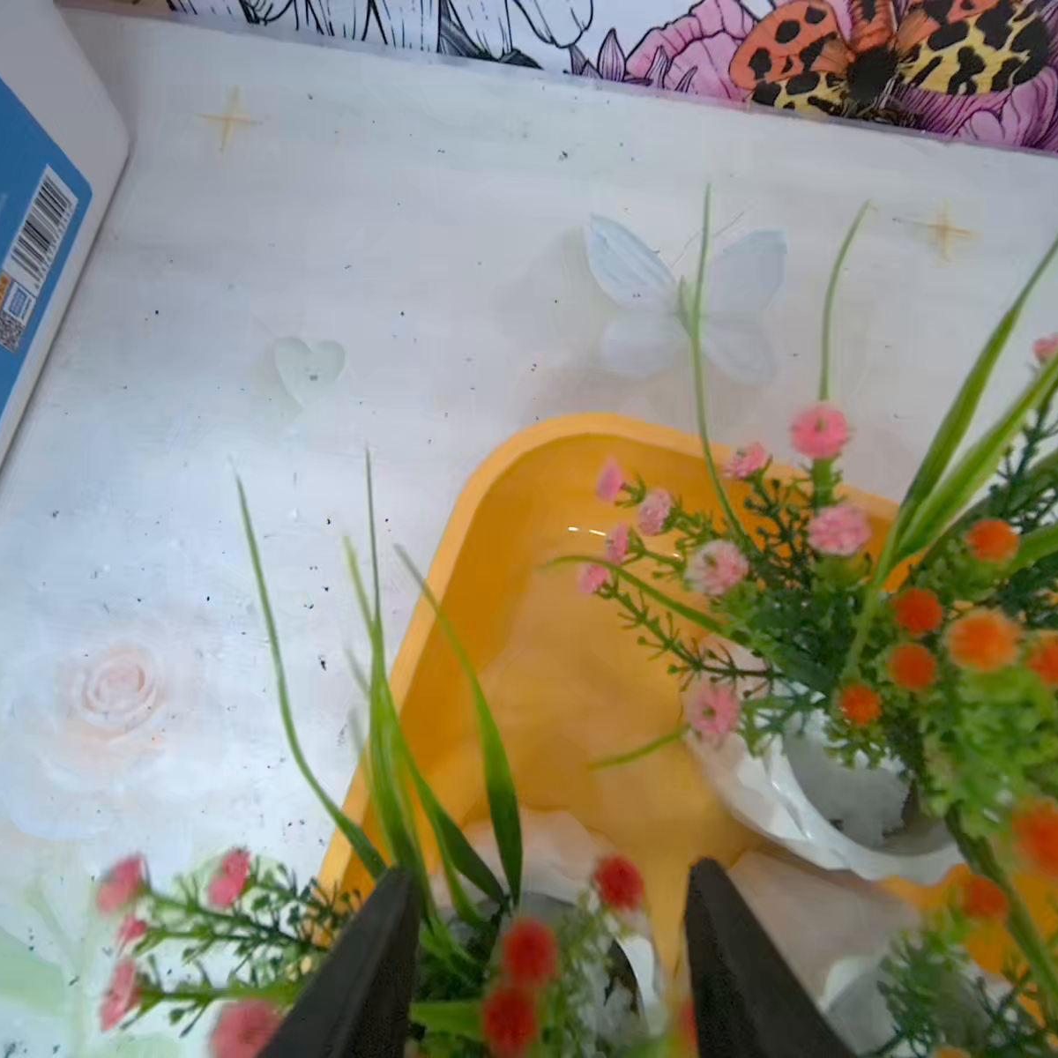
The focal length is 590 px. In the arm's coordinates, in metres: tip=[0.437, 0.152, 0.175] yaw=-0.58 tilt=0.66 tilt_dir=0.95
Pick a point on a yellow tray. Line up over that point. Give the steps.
Yellow tray: at (581, 692)
Spot straight below the gripper: (536, 755)
Offset right in the picture ≈ 0.020 m
Offset up in the picture ≈ 0.025 m
Picture right, in the arm's axes = (cos(yaw), sin(yaw)) = (cos(-0.58), sin(-0.58)) = (0.836, -0.548)
Picture up, in the arm's axes = (-sin(yaw), cos(yaw)) = (0.548, 0.836)
Move = offset right × picture right + offset up × picture up = 0.020 × (0.836, -0.548) + 0.025 × (0.548, 0.836) = (0.030, 0.010) m
Goal = tip + move = (0.437, 0.152) + (0.030, 0.010) = (0.467, 0.162) m
Length of the move = √(0.030² + 0.010²) = 0.032 m
Lined up before moving (within 0.02 m)? 0.032 ≥ 0.02, so no
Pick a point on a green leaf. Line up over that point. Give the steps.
Green leaf: at (28, 982)
Spot straight below the gripper: (536, 755)
Offset right in the picture ≈ -0.203 m
Offset up in the picture ≈ -0.081 m
Picture right, in the arm's axes = (cos(yaw), sin(yaw)) = (cos(-0.58), sin(-0.58)) = (0.836, -0.548)
Picture up, in the arm's axes = (-sin(yaw), cos(yaw)) = (0.548, 0.836)
Move = offset right × picture right + offset up × picture up = -0.203 × (0.836, -0.548) + (-0.081) × (0.548, 0.836) = (-0.214, 0.044) m
Goal = tip + move = (0.437, 0.152) + (-0.214, 0.044) = (0.223, 0.196) m
Length of the move = √((-0.214)² + 0.044²) = 0.218 m
Lined up before moving (within 0.02 m)? 0.218 ≥ 0.02, so no
